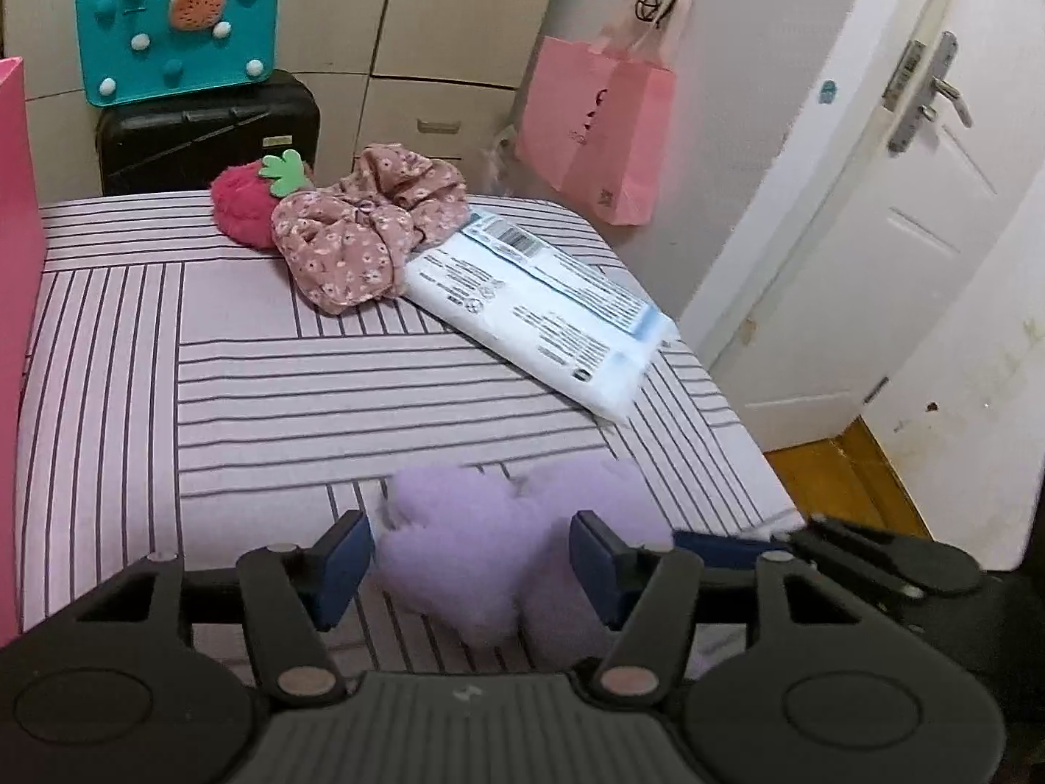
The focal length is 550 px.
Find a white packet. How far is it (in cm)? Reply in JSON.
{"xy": [520, 297], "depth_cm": 26.9}
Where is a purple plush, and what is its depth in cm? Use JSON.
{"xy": [475, 549], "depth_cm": 15.5}
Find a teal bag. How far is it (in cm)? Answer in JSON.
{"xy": [160, 27], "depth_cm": 55.2}
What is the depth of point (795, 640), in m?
0.061
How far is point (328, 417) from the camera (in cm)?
21.5
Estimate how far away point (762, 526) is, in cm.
24.0
